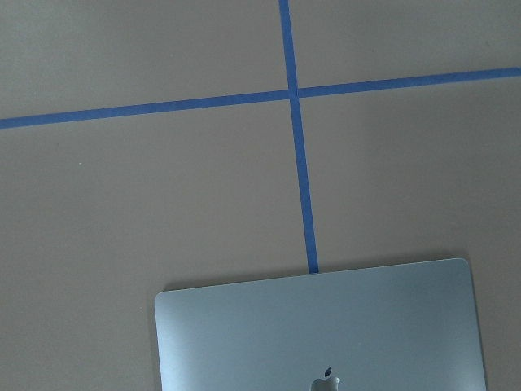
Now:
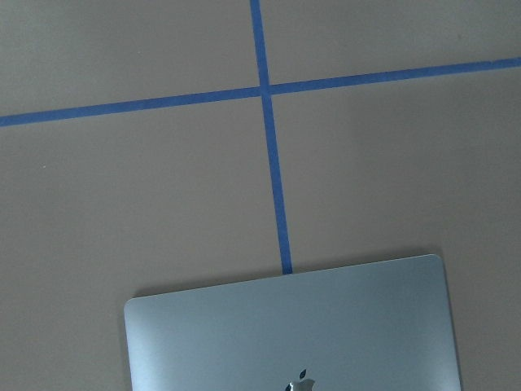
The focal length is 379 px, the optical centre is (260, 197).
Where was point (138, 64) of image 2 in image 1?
[172, 67]
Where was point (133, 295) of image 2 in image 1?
[164, 288]
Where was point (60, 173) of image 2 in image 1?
[95, 170]
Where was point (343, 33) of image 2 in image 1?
[371, 38]
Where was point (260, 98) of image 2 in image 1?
[288, 101]
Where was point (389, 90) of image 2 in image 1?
[416, 94]
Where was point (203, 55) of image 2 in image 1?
[234, 59]
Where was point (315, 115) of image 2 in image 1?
[343, 118]
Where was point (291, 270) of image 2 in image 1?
[317, 270]
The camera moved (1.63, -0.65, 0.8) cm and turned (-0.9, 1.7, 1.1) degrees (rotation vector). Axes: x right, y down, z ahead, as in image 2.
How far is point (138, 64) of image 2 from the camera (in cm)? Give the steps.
In image 1: (172, 67)
Lens distortion: small
Without the rotation = (172, 67) rotated by (0.9, -1.7, -1.1) degrees = (157, 61)
Disparity in x = 157 − 138 = 19 px
Pixels from centre = 157 − 260 = -103 px
Depth = (focal length × move right − pixels from centre × move ahead) ÷ disparity = (379 × 1.63 − (-103) × 0.8) ÷ 19 = (617.77 − (-82.4)) ÷ 19 = 700.17 ÷ 19 = 36.9 cm
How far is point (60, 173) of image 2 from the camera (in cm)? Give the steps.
In image 1: (95, 170)
Lens distortion: small
Without the rotation = (95, 170) rotated by (0.9, -1.7, -1.1) degrees = (81, 167)
Disparity in x = 81 − 60 = 21 px
Pixels from centre = 81 − 260 = -179 px
Depth = (focal length × move right − pixels from centre × move ahead) ÷ disparity = (379 × 1.63 − (-179) × 0.8) ÷ 21 = (617.77 − (-143.2)) ÷ 21 = 760.97 ÷ 21 = 36.2 cm
